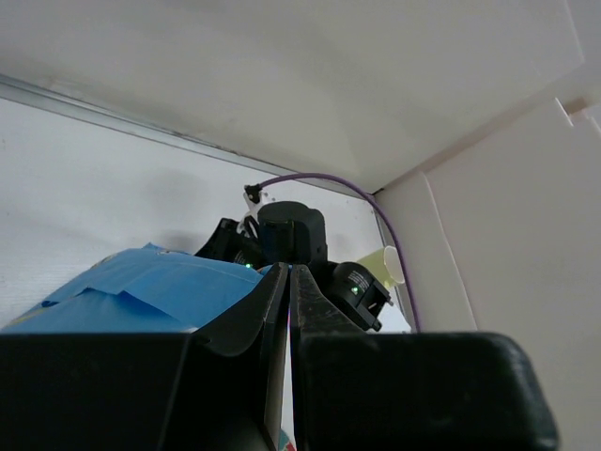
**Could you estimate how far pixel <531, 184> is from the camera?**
31.4in

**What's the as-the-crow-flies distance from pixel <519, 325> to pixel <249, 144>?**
27.2in

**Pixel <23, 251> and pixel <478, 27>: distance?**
28.0in

